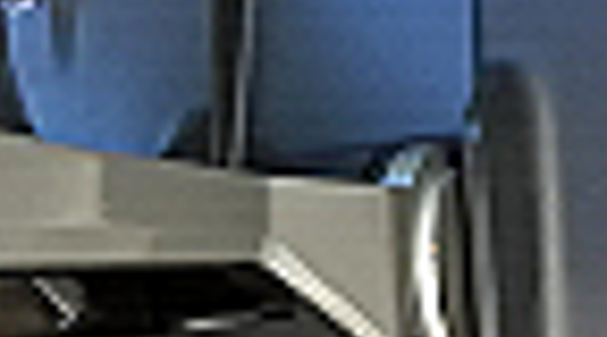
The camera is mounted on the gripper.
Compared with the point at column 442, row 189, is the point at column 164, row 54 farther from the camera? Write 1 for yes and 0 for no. 1
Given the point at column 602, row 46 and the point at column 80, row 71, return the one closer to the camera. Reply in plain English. Pretty sure it's the point at column 602, row 46.
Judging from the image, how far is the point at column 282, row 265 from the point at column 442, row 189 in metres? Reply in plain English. Straight line: 0.110 m.
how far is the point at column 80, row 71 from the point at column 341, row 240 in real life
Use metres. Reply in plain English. I get 0.322 m.
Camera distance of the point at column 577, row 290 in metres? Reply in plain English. About 0.363 m from the camera.
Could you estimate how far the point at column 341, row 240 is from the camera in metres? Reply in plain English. About 0.297 m.
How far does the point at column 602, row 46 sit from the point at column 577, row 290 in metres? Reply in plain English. 0.128 m or so.
